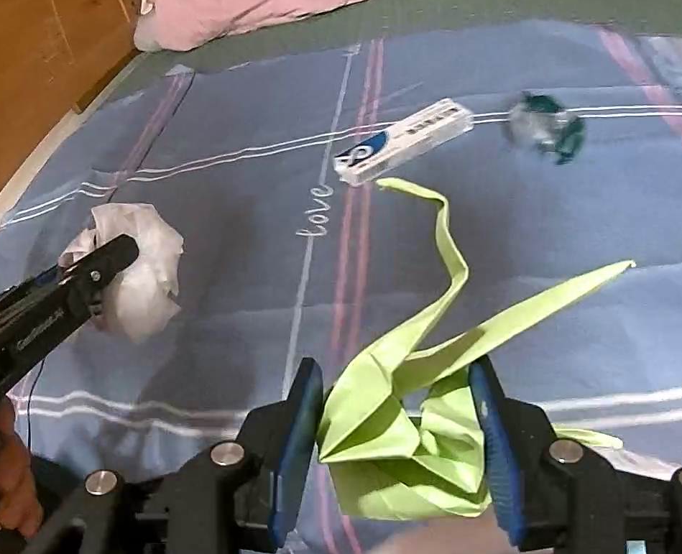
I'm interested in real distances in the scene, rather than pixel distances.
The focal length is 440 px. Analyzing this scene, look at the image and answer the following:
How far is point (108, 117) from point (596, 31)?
832mm

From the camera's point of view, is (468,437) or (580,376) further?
(580,376)

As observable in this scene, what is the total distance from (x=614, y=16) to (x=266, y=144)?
1.998 feet

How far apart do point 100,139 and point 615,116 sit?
75.6 cm

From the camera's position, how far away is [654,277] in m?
0.255

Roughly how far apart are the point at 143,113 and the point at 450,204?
57.3 centimetres

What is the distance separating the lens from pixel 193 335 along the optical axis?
335mm

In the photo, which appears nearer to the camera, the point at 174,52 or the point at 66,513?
the point at 66,513

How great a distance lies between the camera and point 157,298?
22.4 cm

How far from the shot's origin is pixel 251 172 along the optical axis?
46.2 centimetres

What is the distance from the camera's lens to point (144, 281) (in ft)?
0.725

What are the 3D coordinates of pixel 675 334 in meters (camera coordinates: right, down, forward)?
(0.214, 0.041, 0.226)

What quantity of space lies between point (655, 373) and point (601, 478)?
0.215 metres

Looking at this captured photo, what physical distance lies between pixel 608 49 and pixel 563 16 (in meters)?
0.171

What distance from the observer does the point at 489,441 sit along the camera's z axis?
8.6 cm

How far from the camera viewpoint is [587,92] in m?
0.407

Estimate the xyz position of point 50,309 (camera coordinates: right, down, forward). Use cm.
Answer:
(-11.6, 1.4, 14.7)

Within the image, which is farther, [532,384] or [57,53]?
[57,53]

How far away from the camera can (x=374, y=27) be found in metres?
0.671

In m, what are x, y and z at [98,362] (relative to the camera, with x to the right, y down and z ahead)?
(-0.216, 0.076, 0.343)

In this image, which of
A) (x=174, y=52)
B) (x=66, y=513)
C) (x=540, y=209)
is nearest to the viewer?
(x=66, y=513)

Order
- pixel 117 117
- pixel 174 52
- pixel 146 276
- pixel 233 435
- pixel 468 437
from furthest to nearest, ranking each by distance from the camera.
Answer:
pixel 174 52, pixel 117 117, pixel 233 435, pixel 146 276, pixel 468 437

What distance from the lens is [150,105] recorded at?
2.203 feet
